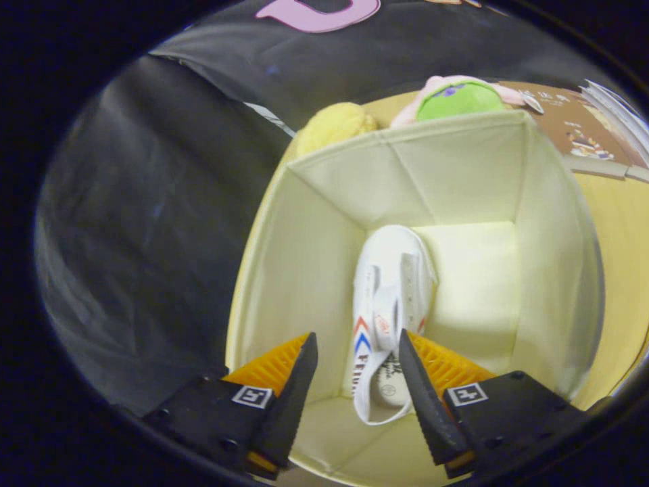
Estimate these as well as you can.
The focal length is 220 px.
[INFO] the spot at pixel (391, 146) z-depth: 13.0 centimetres.
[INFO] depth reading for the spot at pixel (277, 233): 17.0 centimetres.
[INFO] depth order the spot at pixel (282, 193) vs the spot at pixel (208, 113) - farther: The spot at pixel (208, 113).
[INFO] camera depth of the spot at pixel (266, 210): 16.5 centimetres.
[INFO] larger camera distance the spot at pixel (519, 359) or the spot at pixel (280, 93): The spot at pixel (280, 93).
